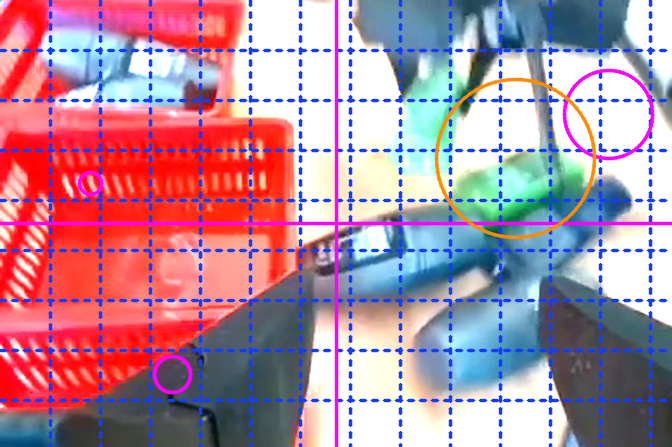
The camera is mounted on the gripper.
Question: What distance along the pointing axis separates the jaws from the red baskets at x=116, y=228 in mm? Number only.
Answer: 226

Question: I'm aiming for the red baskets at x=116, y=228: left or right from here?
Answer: left

